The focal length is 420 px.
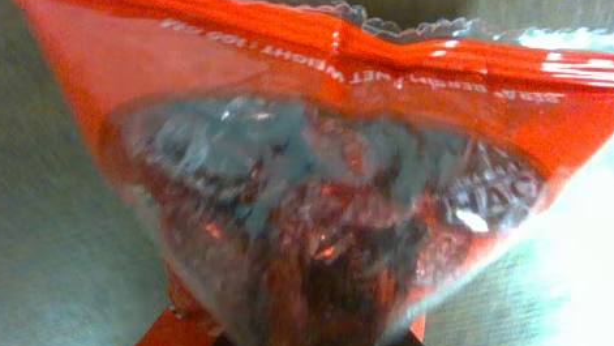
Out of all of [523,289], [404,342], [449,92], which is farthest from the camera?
[523,289]

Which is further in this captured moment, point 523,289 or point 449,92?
point 523,289

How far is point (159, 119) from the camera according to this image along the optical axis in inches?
3.85

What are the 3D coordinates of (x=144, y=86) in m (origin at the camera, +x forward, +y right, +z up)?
(0.101, -0.038, 0.020)

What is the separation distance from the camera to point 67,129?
0.384 ft

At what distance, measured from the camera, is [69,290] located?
131 mm

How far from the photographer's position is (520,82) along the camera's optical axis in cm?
9.7

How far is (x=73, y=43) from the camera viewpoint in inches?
4.04

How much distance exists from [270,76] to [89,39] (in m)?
0.045

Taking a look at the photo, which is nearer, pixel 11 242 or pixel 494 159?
pixel 494 159

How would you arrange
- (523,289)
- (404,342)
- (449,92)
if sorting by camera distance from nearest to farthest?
(404,342) → (449,92) → (523,289)

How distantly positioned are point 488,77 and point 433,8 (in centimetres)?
2.2

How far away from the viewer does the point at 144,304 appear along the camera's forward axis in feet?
0.427

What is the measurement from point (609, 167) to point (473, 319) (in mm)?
56

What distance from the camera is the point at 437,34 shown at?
0.100m

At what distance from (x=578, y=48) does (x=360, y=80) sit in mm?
55

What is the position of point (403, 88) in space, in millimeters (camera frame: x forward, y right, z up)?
(97, 22, 19)

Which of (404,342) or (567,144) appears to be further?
(567,144)

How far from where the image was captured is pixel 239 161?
0.089 metres

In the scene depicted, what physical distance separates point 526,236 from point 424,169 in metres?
0.047

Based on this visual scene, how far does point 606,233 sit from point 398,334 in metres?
0.076

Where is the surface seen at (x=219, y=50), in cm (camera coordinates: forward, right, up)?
(9.8, -2.0, 2.8)

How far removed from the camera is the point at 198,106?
97 millimetres
